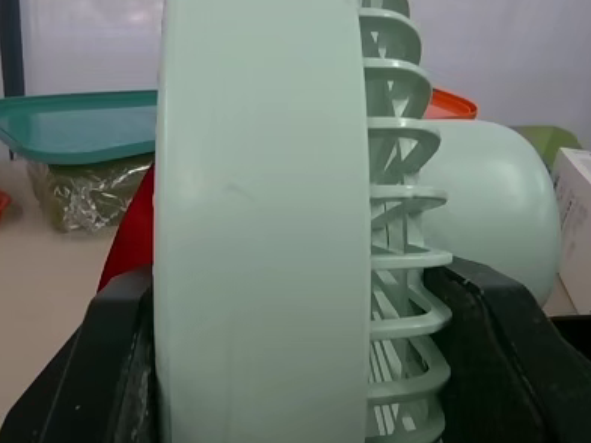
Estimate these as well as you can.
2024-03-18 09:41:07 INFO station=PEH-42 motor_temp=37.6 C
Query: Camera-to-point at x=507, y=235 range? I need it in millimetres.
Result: 124 millimetres
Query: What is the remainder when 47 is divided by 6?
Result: The remainder is 5.
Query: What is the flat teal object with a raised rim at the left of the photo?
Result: A plastic tray
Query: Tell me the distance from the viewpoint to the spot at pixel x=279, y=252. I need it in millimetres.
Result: 65 millimetres
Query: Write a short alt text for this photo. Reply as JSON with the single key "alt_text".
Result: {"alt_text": "Close view of a pale green plastic object with curved slats between black gripper fingers, with assorted items on a table behind"}
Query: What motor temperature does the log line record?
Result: The log line records a motor temperature of 37.6 C.
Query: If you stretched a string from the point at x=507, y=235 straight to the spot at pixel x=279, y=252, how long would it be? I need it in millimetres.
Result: 74 millimetres
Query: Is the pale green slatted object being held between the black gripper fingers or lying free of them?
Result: It is being held between the black gripper fingers.
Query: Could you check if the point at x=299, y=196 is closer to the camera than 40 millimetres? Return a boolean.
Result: False
